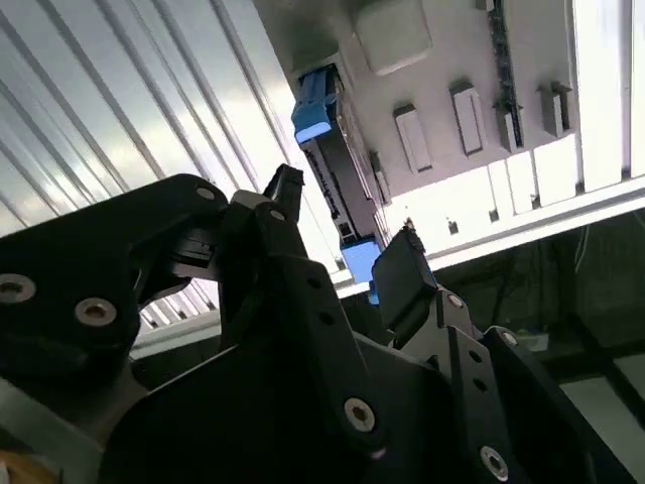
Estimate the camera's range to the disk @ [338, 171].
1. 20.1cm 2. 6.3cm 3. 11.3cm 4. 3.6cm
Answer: 1
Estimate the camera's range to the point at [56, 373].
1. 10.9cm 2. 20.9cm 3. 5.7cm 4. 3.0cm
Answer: 3
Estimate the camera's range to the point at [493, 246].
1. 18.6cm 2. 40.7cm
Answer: 2
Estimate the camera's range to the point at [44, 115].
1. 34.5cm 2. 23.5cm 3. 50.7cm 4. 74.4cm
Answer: 1
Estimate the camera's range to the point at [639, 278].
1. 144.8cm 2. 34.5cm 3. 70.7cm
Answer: 1
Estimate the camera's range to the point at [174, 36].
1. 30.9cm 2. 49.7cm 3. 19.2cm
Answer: 1
